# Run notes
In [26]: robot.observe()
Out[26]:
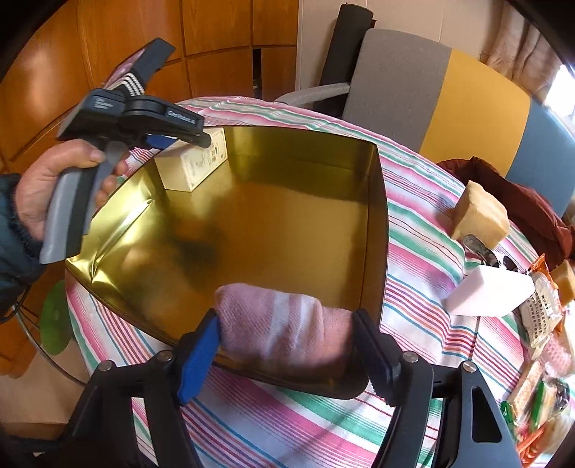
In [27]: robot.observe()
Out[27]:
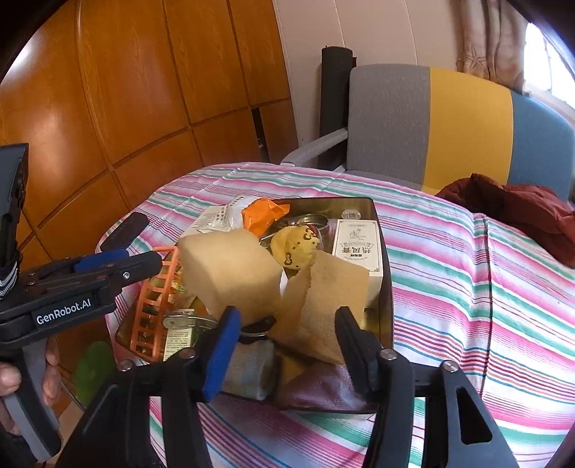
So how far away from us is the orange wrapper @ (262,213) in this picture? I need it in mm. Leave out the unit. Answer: 284
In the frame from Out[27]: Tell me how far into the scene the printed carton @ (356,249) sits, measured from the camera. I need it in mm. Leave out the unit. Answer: 219
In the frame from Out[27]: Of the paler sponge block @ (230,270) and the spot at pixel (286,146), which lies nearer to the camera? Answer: paler sponge block @ (230,270)
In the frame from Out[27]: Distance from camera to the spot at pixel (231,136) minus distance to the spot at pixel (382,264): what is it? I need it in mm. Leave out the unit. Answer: 772
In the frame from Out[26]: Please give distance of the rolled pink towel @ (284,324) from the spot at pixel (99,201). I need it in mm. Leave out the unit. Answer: 179
